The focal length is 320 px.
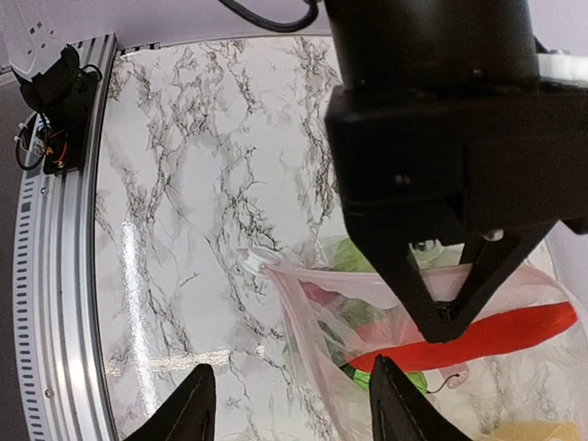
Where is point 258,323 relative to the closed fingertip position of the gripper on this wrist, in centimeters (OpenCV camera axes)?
(-3.2, 6.7, 25.1)

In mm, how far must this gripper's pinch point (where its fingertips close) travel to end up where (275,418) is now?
274

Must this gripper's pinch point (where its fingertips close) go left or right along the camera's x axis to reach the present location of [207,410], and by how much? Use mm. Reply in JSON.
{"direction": "left", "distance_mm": 25}

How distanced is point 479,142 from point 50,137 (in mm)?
511

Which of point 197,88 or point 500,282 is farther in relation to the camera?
point 197,88

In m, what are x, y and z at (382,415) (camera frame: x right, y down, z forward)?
(0.029, 0.059, 0.080)

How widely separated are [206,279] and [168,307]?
0.182 feet

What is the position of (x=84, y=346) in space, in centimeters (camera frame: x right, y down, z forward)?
(-24.0, 15.3, 30.5)

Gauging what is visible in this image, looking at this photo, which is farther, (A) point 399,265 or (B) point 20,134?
(B) point 20,134

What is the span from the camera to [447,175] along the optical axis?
64 mm

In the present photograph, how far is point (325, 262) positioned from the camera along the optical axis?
38.1 centimetres

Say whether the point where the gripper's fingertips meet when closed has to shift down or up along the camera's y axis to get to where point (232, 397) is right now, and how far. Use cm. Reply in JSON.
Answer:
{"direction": "down", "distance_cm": 14.6}

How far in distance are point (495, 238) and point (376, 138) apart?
5.8 centimetres

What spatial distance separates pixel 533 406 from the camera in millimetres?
330

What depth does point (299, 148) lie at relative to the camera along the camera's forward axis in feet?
1.430

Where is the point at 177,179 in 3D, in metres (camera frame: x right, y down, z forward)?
(-0.142, -0.051, 0.398)

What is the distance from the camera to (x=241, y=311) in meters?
0.347

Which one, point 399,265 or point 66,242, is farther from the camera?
point 66,242

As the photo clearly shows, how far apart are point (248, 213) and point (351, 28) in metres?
0.336

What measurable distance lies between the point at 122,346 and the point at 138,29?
1.855 ft

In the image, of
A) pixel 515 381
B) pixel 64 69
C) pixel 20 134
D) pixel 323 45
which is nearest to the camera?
pixel 64 69

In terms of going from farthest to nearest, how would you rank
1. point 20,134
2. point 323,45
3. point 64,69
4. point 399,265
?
point 323,45 > point 20,134 > point 64,69 > point 399,265

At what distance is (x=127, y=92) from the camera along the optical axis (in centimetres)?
44.4

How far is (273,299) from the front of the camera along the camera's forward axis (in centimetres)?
35.7

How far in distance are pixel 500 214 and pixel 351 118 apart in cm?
4.4

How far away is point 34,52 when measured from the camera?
239mm

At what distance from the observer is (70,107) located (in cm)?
36.3
